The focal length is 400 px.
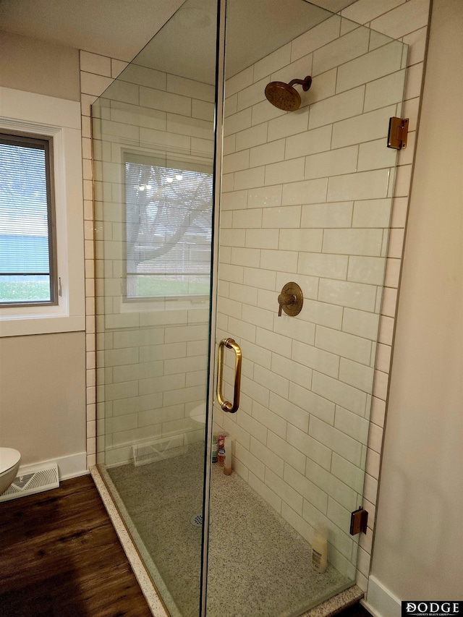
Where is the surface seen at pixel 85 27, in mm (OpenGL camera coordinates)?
(-706, 1356, -1904)

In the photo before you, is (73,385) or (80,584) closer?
(80,584)

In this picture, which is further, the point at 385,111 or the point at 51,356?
the point at 51,356

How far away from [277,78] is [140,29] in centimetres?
89

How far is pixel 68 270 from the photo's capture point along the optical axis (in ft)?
7.52

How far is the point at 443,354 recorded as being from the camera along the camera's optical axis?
133 cm

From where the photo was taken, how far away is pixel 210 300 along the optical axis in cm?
113

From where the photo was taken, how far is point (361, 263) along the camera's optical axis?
150 centimetres

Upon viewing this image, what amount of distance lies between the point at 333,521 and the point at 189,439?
2.65ft

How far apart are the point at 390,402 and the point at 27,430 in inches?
79.5

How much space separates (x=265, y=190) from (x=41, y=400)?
178 centimetres

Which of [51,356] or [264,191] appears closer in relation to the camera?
[264,191]

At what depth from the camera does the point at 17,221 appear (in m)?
2.24

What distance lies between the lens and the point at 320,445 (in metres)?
1.67

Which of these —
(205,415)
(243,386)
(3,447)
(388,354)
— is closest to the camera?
(205,415)

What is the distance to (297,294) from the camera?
1.65m

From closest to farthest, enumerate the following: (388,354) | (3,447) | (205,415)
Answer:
(205,415)
(388,354)
(3,447)

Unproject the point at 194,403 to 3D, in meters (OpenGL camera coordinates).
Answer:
(-0.12, -0.30, -1.27)

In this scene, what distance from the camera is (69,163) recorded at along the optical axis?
221cm

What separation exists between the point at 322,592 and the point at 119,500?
3.71 feet

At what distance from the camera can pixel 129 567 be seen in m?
1.84

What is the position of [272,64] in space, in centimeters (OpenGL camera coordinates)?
(15, 91, -147)
